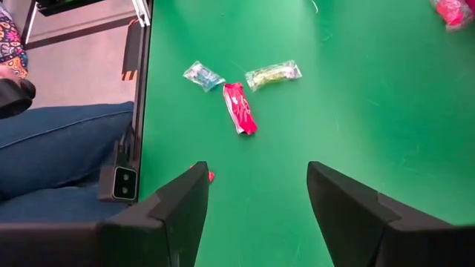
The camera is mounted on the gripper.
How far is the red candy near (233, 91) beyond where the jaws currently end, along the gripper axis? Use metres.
approximately 0.264 metres
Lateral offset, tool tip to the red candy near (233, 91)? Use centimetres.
left: 1.6 centimetres
